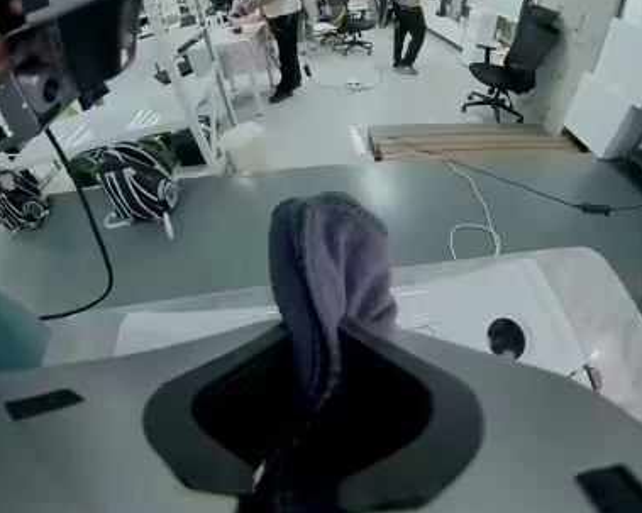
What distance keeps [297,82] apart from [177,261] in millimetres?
2368

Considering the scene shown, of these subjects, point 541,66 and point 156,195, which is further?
point 541,66

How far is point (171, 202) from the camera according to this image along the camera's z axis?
1.169 meters

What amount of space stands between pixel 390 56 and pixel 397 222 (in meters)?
3.308

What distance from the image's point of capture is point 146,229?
1.162 m

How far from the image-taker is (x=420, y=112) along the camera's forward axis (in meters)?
2.080

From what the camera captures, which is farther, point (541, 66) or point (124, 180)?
point (541, 66)

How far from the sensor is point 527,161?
4.234 feet

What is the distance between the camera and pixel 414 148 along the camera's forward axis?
1.601 meters

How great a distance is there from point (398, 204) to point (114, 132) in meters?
1.591

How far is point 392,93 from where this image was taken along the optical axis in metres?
2.309

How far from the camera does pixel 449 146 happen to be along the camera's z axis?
5.223ft

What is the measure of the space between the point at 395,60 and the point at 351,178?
261.6 cm

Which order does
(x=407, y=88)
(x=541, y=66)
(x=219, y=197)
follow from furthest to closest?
1. (x=407, y=88)
2. (x=541, y=66)
3. (x=219, y=197)

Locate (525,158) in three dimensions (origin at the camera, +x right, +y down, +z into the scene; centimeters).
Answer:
(132.7, -56.5, 130.5)

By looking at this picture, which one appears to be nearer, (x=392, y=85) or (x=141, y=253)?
(x=141, y=253)

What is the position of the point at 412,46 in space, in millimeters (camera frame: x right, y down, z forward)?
(1174, -2554, 2410)

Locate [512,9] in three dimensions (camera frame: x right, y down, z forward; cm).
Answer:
(253.1, -298.8, 183.9)

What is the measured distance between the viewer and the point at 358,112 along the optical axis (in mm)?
2149

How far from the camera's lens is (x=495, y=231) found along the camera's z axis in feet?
3.454

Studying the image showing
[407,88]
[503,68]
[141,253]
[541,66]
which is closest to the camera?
[141,253]

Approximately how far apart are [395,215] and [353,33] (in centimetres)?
340.4

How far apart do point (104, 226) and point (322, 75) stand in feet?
9.351
